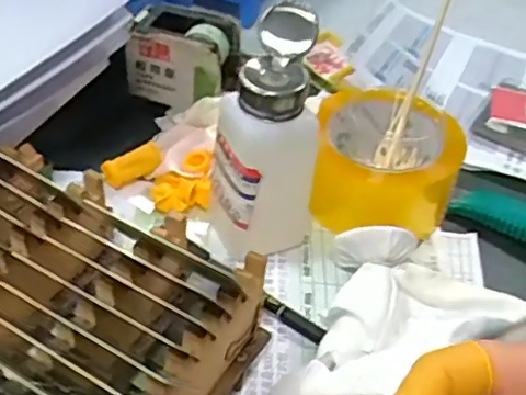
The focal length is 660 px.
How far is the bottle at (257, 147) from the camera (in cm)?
40.5
